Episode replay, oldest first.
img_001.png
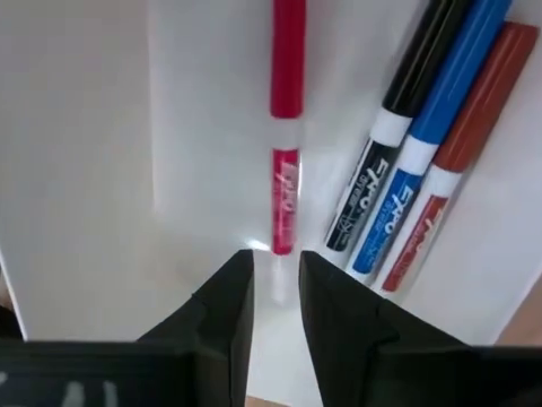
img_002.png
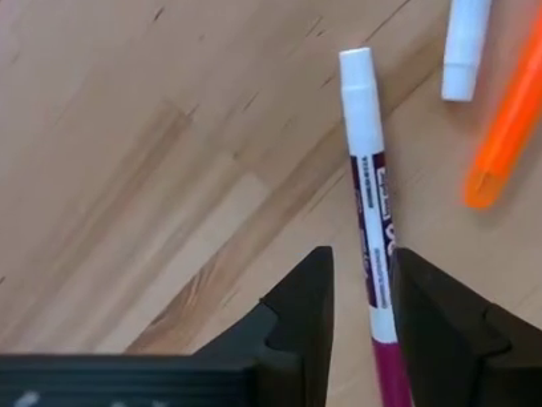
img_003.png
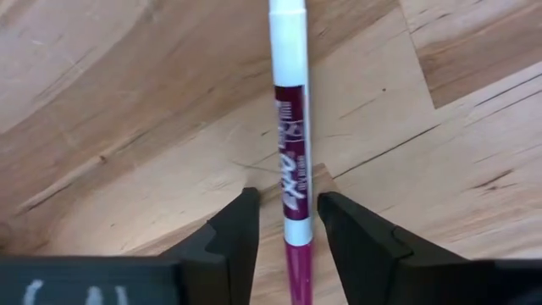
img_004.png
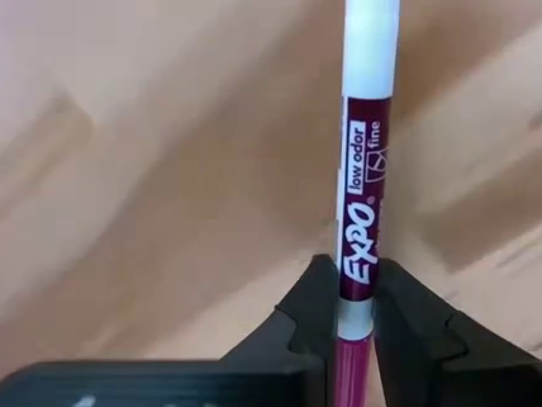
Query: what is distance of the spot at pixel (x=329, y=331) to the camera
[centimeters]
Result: About 6.6 cm.
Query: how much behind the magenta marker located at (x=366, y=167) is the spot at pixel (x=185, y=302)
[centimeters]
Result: Close to 4.6 cm.
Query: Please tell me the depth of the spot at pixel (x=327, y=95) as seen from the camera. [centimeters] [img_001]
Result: It's roughly 13.0 cm from the lens.
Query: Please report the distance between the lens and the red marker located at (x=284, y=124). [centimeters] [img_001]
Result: Somewhere near 13.8 cm.
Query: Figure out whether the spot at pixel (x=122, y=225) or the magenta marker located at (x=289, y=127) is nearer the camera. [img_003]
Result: The magenta marker located at (x=289, y=127) is the nearer one.
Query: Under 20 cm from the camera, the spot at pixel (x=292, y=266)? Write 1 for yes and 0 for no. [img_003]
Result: 1
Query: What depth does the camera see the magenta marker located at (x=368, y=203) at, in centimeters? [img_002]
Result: Approximately 12.5 cm.
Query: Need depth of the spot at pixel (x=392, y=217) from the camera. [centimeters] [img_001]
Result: 14.1 cm, roughly.
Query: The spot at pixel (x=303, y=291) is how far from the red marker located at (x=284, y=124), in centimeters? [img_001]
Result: They're about 6.6 cm apart.
